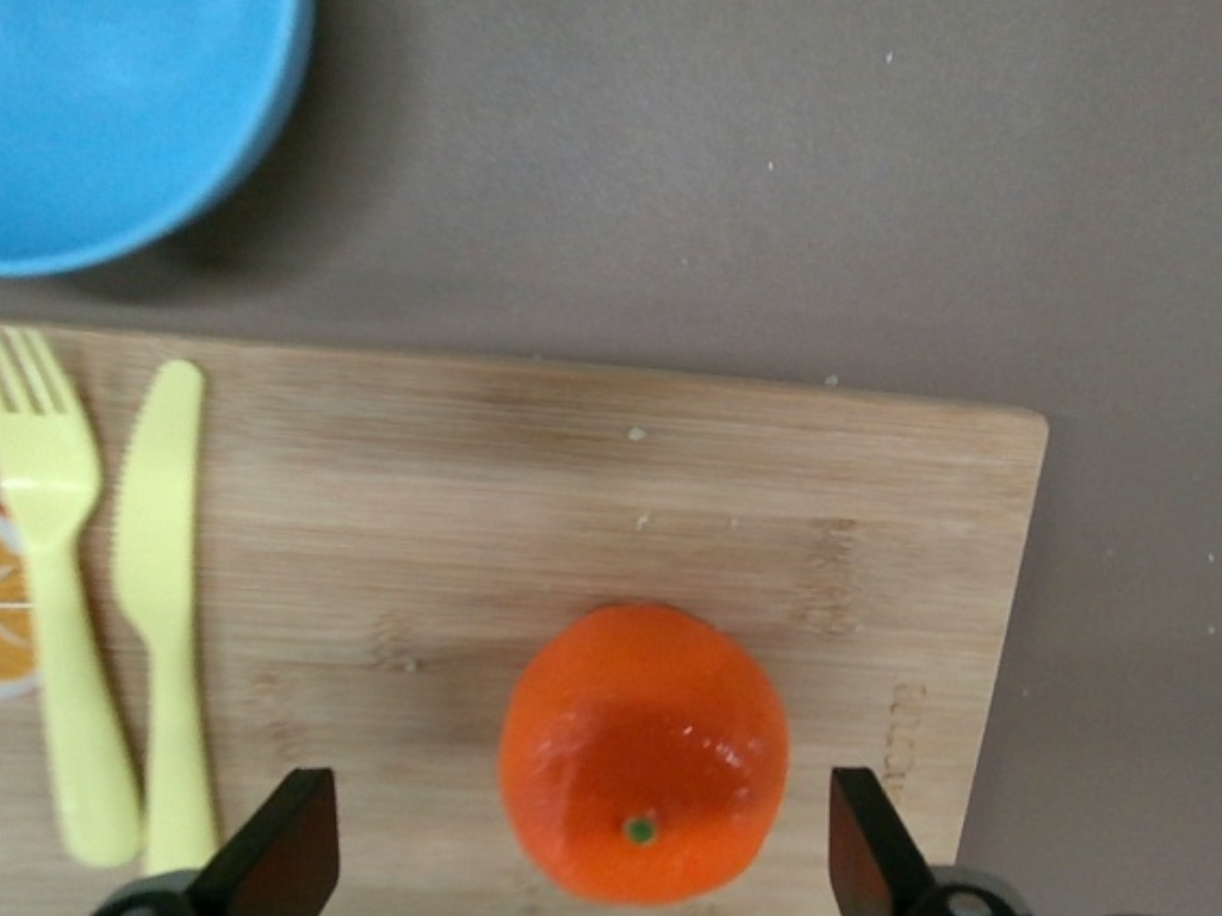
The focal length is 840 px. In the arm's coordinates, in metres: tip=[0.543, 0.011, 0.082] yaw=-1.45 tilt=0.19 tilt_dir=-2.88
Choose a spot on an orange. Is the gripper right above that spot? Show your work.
Orange: at (645, 753)
Going straight down, the gripper lands at: (589, 706)
Offset right in the picture ≈ 0.012 m
Offset up in the picture ≈ -0.010 m
Picture right, in the arm's axes = (cos(yaw), sin(yaw)) = (cos(-1.45), sin(-1.45)) = (0.121, -0.993)
Picture up, in the arm's axes = (-sin(yaw), cos(yaw)) = (0.993, 0.121)
Move = offset right * picture right + offset up * picture up = 0.012 * (0.121, -0.993) + (-0.010) * (0.993, 0.121) = (-0.008, -0.013) m
New position = tip + move = (0.543, 0.011) + (-0.008, -0.013) = (0.535, -0.002) m
Length of the move = sqrt((-0.008)^2 + (-0.013)^2) = 0.015 m
Lined up (within 0.02 m)? 0.015 < 0.02, so yes
